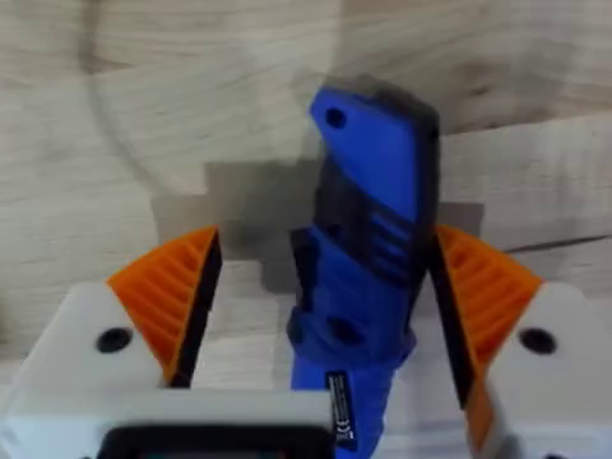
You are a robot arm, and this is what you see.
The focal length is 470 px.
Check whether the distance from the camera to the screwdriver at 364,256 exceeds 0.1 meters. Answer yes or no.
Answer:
yes
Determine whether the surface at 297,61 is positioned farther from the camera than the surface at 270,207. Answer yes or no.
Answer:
no
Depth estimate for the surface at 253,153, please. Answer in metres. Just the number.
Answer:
0.194
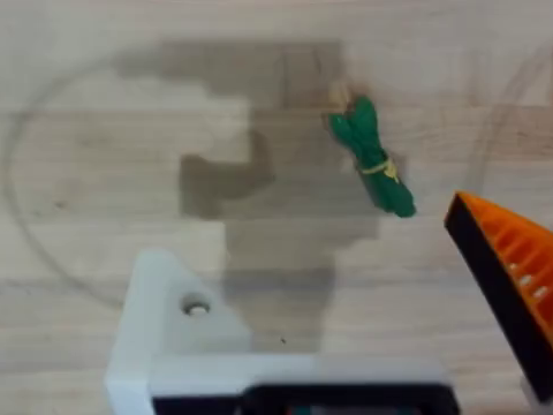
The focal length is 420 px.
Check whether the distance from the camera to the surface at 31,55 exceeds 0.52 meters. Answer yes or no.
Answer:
no
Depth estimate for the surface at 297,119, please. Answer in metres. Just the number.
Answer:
0.347
